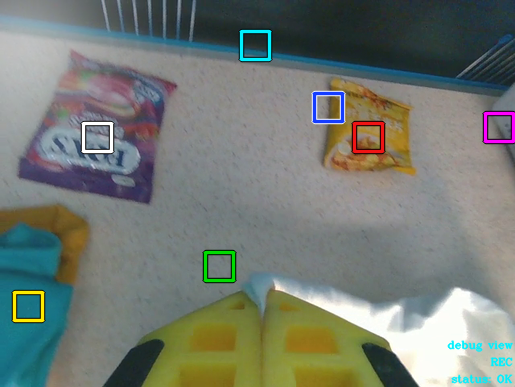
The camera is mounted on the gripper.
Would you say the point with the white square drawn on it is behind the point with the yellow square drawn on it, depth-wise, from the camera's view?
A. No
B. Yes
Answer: B
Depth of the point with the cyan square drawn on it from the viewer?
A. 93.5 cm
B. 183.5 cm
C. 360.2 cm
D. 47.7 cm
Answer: D
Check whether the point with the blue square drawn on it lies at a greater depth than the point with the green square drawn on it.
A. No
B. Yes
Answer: B
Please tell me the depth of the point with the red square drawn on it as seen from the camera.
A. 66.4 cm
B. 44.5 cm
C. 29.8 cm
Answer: B
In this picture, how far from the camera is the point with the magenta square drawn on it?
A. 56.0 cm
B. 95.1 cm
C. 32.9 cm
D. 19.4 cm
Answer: A
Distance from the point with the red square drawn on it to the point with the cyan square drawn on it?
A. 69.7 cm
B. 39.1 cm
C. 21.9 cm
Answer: C
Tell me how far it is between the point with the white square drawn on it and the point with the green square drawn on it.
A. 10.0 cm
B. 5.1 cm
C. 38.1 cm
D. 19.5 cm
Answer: D
